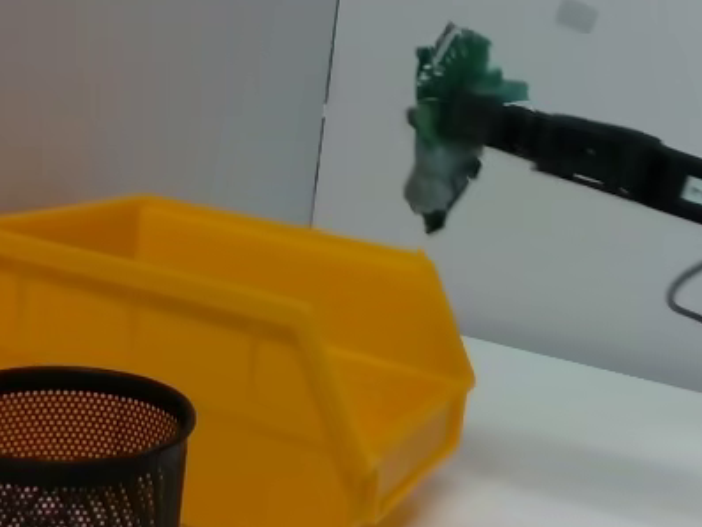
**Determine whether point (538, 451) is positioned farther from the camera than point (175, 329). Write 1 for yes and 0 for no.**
1

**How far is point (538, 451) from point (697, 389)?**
24.5 centimeters

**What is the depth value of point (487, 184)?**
85.8 centimeters

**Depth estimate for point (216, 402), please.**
47.1 centimeters

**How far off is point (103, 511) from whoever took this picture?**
32.3 centimeters

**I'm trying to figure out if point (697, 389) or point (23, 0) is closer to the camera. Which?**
point (23, 0)

